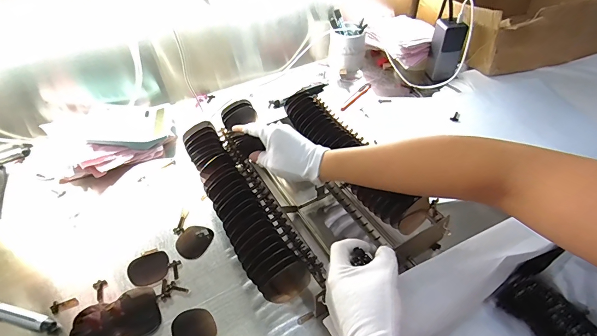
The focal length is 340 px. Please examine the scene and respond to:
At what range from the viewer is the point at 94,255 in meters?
0.49

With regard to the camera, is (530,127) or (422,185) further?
(530,127)

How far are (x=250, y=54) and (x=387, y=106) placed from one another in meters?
0.39

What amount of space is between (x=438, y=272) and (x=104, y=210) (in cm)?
50.5

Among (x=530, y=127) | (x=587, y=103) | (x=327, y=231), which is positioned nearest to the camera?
(x=327, y=231)

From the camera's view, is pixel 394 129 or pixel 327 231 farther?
pixel 394 129

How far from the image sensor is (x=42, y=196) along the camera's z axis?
575 millimetres

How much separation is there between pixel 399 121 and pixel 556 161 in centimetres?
43.5

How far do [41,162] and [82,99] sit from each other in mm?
163

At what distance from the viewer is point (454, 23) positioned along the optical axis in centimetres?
73.8

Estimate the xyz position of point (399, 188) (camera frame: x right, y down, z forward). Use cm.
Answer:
(11.7, 2.4, 39.1)

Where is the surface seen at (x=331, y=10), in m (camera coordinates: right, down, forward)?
(0.083, -0.392, 0.846)

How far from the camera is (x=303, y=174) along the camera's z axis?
1.437 ft

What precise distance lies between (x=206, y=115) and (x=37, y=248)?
1.293 feet

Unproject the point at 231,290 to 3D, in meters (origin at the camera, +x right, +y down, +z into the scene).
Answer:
(-0.086, 0.158, 0.437)

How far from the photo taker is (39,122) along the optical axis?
68.6 cm

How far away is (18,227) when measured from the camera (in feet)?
1.75

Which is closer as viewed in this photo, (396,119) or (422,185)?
(422,185)

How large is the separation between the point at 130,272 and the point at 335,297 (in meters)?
0.30

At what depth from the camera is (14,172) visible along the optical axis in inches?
24.14

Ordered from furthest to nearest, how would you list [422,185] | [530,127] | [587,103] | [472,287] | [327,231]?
[587,103], [530,127], [327,231], [472,287], [422,185]

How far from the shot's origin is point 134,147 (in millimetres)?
626

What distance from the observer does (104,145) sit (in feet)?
2.00
